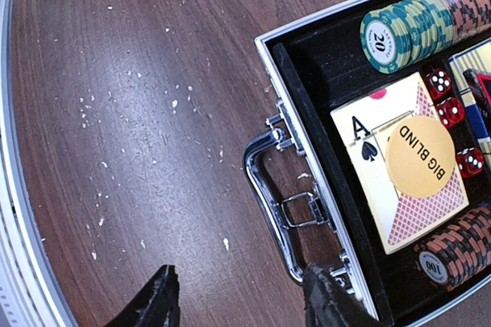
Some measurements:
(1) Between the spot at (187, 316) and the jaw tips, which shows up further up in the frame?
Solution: The jaw tips are further up in the frame.
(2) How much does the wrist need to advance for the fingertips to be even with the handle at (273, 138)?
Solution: It's 2.9 inches.
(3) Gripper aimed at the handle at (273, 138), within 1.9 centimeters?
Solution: No
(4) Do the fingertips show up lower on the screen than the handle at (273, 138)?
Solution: Yes.
